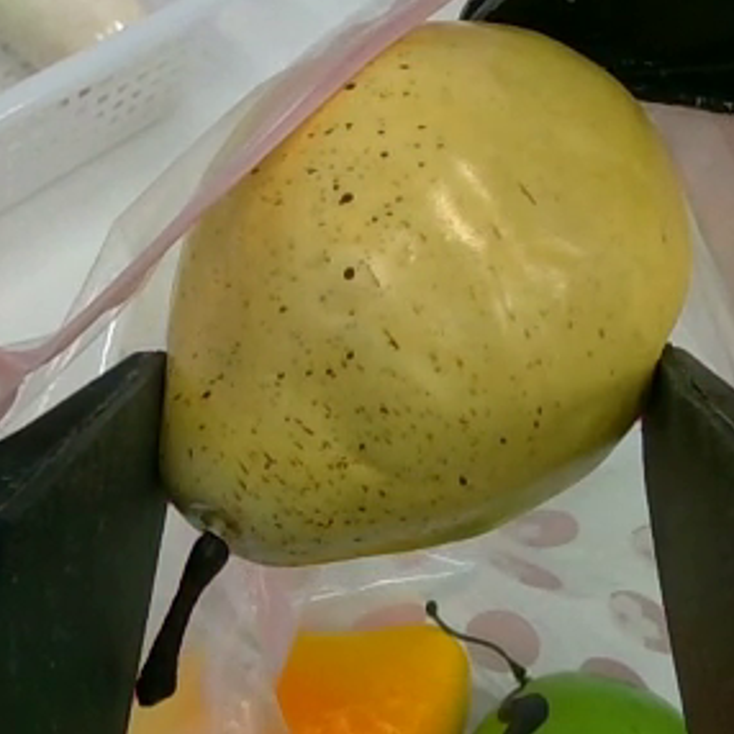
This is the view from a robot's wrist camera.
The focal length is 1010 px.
> How far should the jaws open to grab the yellow speckled pear? Reply in plain English.
Width-wise, the yellow speckled pear comes in at 0.057 meters.
> Give me the longest visible dimension of the yellow speckled pear. Reply in plain English.
In the real world, the longest dimension of the yellow speckled pear is about 0.081 meters.
> Length of the straight line joining the zip strip at (316, 96) and the yellow speckled pear at (424, 288)? Reply in plain English.
Measured in 3D, the distance from the zip strip to the yellow speckled pear is 0.030 meters.
